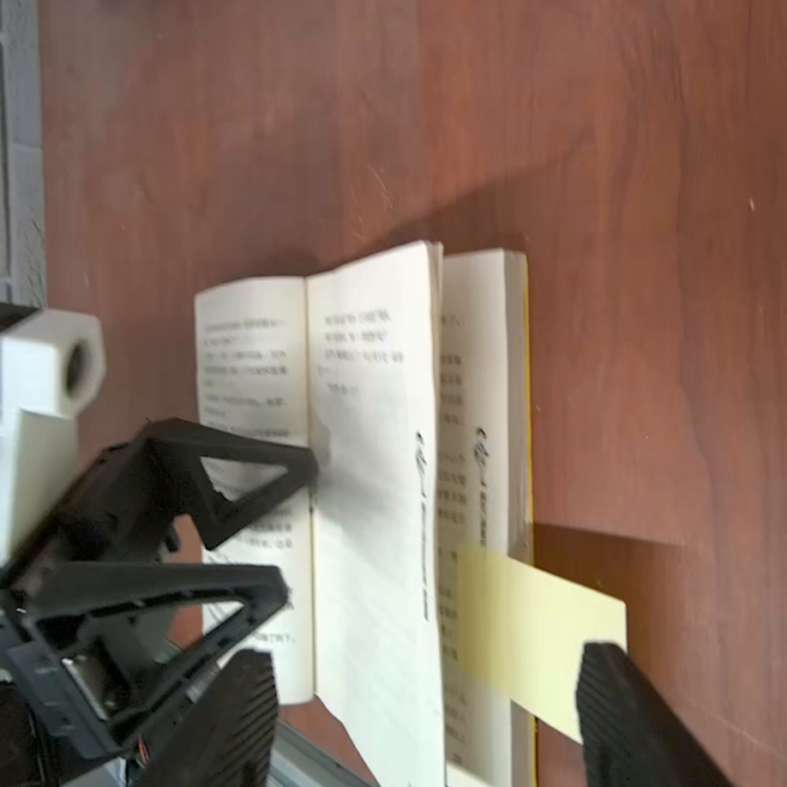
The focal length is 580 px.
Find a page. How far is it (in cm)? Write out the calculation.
Position in the image: (375, 543)
Edges: (374, 256), (377, 780)
Apparent span = sqrt((377 - 374)^2 + (780 - 256)^2) = 524 px
Real span ≈ 22.7 cm
Depth = focal length * real span / apparent span = 580 * 22.7 / 524 = 25.1 cm
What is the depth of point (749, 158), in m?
0.177
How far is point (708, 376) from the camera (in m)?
0.186
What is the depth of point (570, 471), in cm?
22.0
